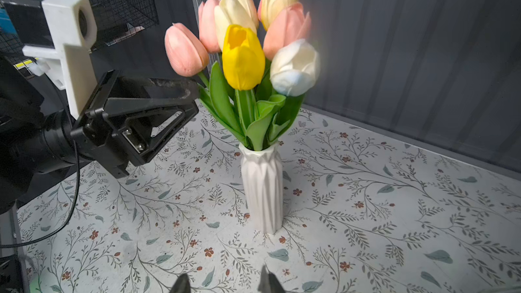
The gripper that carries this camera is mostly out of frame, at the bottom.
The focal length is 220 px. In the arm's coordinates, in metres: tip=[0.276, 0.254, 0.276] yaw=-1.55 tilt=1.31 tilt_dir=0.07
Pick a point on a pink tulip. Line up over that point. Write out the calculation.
Pink tulip: at (187, 53)
Going straight down, the gripper lands: below the picture
Gap right in the picture ~ -0.033 m
Gap up in the picture ~ 0.168 m
Picture right, in the arm's axes = (cos(yaw), sin(yaw)) = (cos(-1.55), sin(-1.55)) = (0.021, -1.000)
Picture up, in the arm's axes = (-sin(yaw), cos(yaw)) = (1.000, 0.021)
Move = gap right * picture right + gap up * picture up = -0.033 * (0.021, -1.000) + 0.168 * (1.000, 0.021) = (0.167, 0.037) m
Target = tip + move = (0.276, 0.254) + (0.167, 0.037) = (0.443, 0.291) m
Distance to move = sqrt(0.167**2 + 0.037**2) = 0.171 m
Already lined up (within 0.02 m)? 0.171 >= 0.02, so no
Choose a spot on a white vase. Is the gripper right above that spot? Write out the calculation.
White vase: at (261, 163)
Going straight down, the gripper lands: below the picture
Gap right in the picture ~ 0.024 m
Gap up in the picture ~ 0.175 m
Picture right, in the arm's axes = (cos(yaw), sin(yaw)) = (cos(-1.55), sin(-1.55)) = (0.021, -1.000)
Picture up, in the arm's axes = (-sin(yaw), cos(yaw)) = (1.000, 0.021)
Move = gap right * picture right + gap up * picture up = 0.024 * (0.021, -1.000) + 0.175 * (1.000, 0.021) = (0.176, -0.020) m
Target = tip + move = (0.276, 0.254) + (0.176, -0.020) = (0.452, 0.234) m
Distance to move = sqrt(0.176**2 + (-0.020)**2) = 0.177 m
Lined up (within 0.02 m)? 0.177 >= 0.02, so no
